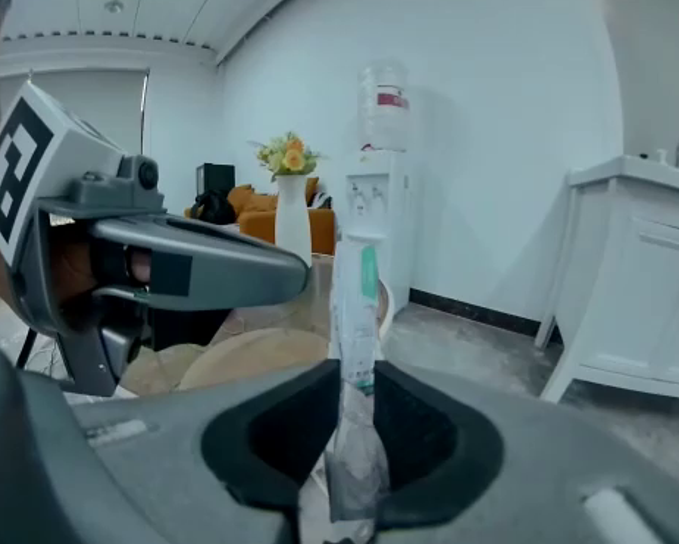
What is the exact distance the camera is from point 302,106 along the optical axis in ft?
5.12

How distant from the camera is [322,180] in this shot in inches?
63.32

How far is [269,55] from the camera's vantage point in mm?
1691

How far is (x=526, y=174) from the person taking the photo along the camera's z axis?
0.73 meters

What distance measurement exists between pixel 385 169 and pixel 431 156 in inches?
13.59

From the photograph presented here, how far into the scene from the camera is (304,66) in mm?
1424

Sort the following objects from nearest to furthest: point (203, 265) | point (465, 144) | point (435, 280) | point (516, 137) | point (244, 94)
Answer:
point (203, 265) < point (516, 137) < point (465, 144) < point (435, 280) < point (244, 94)

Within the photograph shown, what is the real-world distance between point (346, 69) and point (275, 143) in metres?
1.32

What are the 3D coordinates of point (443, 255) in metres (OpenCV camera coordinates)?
(0.565, -0.086, 1.128)

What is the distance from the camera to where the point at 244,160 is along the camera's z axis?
239.9 centimetres

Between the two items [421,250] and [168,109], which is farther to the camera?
[168,109]

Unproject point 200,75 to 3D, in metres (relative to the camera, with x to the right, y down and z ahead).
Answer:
(-2.146, -2.821, 2.275)

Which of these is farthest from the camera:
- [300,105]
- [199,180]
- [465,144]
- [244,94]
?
[199,180]

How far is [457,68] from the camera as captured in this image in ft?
2.50

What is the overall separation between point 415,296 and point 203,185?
8.920 ft

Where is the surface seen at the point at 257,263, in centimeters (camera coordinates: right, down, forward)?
(-3.9, -0.3, 10.3)

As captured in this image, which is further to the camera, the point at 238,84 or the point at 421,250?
the point at 238,84

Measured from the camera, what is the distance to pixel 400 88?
827mm

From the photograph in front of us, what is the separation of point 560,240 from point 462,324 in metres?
0.64

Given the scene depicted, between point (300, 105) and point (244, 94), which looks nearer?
point (300, 105)

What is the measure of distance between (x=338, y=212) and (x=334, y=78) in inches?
40.14

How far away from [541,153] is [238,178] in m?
3.01

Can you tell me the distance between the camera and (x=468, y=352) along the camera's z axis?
0.88 metres
